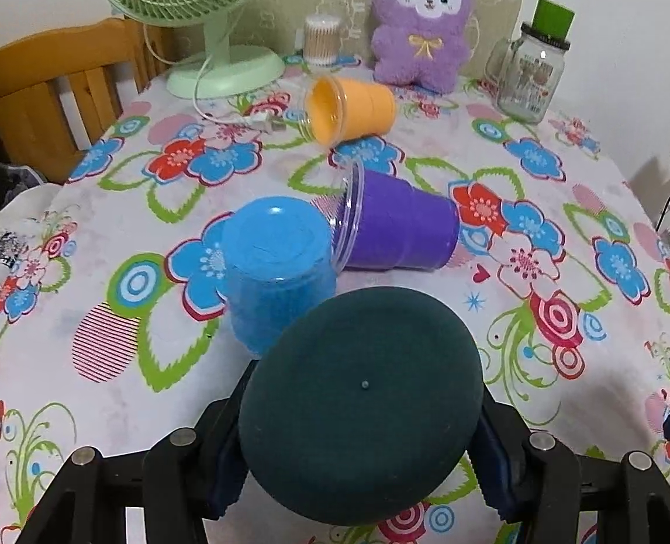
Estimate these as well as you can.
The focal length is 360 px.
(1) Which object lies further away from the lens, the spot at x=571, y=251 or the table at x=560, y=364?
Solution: the spot at x=571, y=251
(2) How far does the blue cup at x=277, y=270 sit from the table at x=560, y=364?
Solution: 20.8 centimeters
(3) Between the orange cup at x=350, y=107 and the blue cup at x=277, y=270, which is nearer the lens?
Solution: the blue cup
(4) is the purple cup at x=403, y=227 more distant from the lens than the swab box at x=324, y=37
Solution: nope
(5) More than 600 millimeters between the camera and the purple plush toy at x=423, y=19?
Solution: nope
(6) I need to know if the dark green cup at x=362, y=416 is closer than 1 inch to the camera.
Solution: nope
